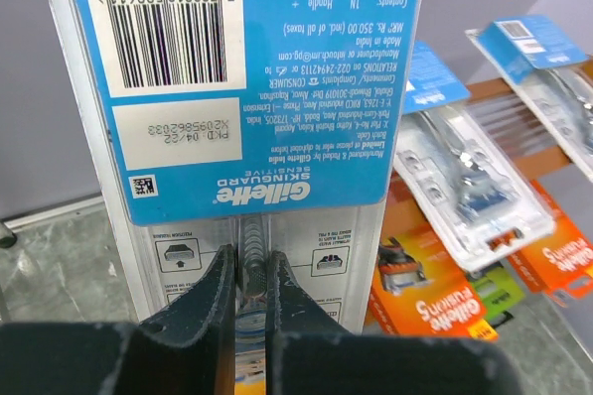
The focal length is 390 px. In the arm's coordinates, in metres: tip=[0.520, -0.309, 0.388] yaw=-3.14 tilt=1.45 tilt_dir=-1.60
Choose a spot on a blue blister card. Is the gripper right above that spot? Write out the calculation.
Blue blister card: pixel (249, 88)
Spot straight below the gripper: (258, 259)
Gap right in the image ≈ -0.016 m
Gap up in the image ≈ 0.019 m
Image right, in the arm's axes = (cos(yaw), sin(yaw)) = (cos(-3.14), sin(-3.14)) = (-1.000, -0.002)
Image up, in the arm's axes = (-sin(yaw), cos(yaw)) = (0.002, -1.000)
Move = gap right * image right + gap up * image up = -0.016 * (-1.000, -0.002) + 0.019 * (0.002, -1.000) = (0.016, -0.019) m
Target = tip + move = (0.520, -0.309) + (0.016, -0.019) = (0.536, -0.328) m
Distance to move = sqrt(0.016^2 + (-0.019)^2) = 0.025 m
Lined up (within 0.02 m)? 0.025 >= 0.02, so no
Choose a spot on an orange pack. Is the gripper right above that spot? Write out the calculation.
Orange pack: pixel (554, 265)
Spot straight below the gripper: (258, 259)
Gap right in the image ≈ 0.357 m
Gap up in the image ≈ 0.115 m
Image right, in the arm's axes = (cos(yaw), sin(yaw)) = (cos(-3.14), sin(-3.14)) = (-1.000, -0.002)
Image up, in the arm's axes = (-sin(yaw), cos(yaw)) = (0.002, -1.000)
Move = gap right * image right + gap up * image up = 0.357 * (-1.000, -0.002) + 0.115 * (0.002, -1.000) = (-0.357, -0.116) m
Target = tip + move = (0.520, -0.309) + (-0.357, -0.116) = (0.163, -0.425) m
Distance to move = sqrt((-0.357)^2 + (-0.116)^2) = 0.375 m
Lined up (within 0.02 m)? 0.375 >= 0.02, so no
